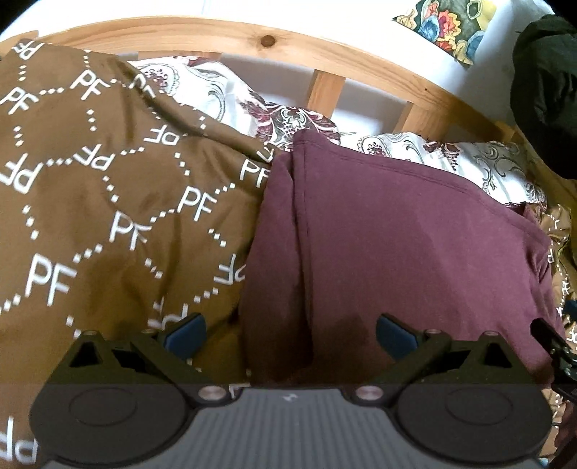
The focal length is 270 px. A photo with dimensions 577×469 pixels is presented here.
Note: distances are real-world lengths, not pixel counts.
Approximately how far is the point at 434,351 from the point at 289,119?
13.29 inches

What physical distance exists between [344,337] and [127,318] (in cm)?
13.5

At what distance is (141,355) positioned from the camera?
7.4 cm

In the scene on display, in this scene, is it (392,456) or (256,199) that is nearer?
(392,456)

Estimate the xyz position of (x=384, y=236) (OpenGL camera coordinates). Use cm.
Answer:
(7.4, 1.1, -20.2)

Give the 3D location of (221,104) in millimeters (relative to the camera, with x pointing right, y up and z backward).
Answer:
(-83, 175, -279)

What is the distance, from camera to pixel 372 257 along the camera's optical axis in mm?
190

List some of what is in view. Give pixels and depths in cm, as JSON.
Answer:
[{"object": "floral white pillow", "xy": [288, 119], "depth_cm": 33.3}, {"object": "pine slatted bedframe", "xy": [216, 39], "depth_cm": 25.9}, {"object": "maroon knit garment", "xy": [396, 245], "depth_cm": 20.0}]

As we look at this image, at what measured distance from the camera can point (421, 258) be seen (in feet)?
0.651

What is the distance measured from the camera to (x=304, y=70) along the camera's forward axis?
329mm

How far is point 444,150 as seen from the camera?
40.1cm

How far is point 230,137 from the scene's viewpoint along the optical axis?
23.1 cm

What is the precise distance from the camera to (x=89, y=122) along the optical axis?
15.8 cm

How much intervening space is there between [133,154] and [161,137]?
0.105 ft

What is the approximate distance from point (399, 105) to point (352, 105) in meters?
0.092

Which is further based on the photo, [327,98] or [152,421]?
[327,98]

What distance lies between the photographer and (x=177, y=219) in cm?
19.8

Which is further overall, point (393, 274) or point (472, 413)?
point (393, 274)
